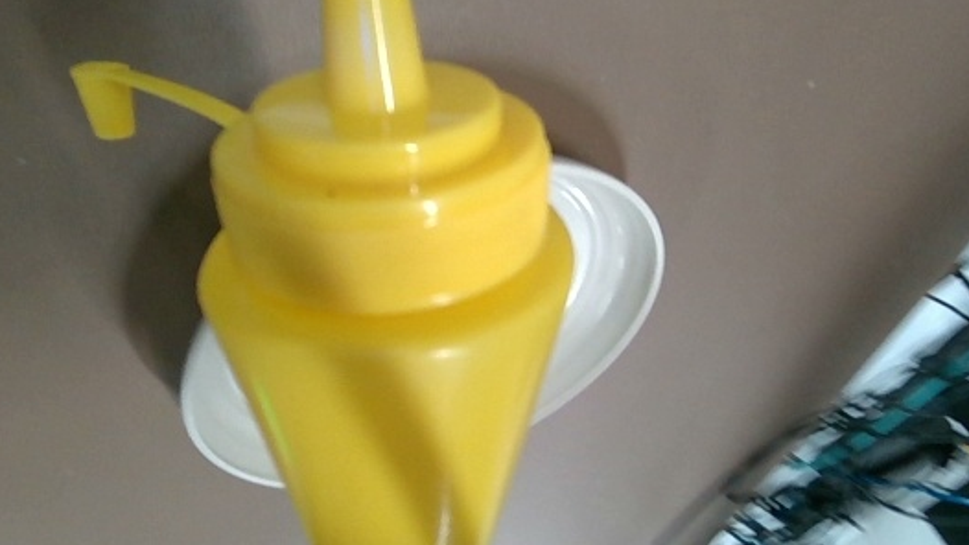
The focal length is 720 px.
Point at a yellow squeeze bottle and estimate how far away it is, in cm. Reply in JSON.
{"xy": [385, 271], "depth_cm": 7.4}
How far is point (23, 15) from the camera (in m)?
0.161
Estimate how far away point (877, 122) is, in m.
0.343
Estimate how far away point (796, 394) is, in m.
0.643
